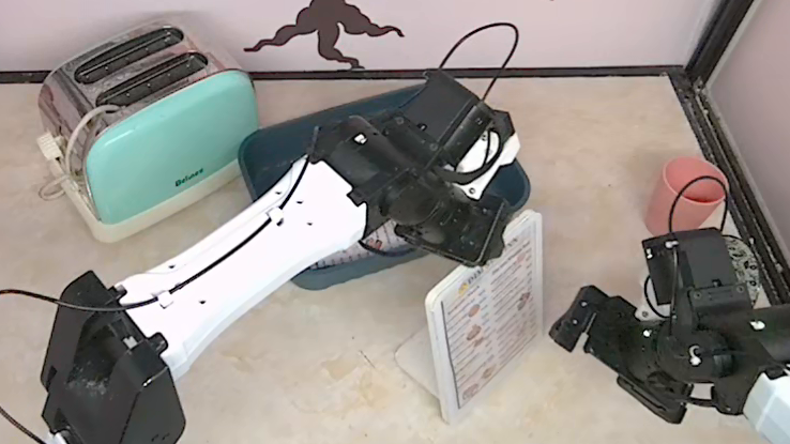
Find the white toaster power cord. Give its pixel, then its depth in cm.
(61, 185), 106.4 cm
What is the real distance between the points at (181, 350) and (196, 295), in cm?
3.5
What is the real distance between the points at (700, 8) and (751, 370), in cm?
82.6
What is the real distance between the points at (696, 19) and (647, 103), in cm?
15.0
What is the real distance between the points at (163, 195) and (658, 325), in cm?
61.2
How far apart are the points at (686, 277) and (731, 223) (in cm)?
49.9
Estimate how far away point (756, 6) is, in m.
1.14
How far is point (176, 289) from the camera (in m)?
0.51
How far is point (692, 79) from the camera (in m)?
1.26
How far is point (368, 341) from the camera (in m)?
0.95
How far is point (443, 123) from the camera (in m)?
0.62
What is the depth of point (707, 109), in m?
1.26
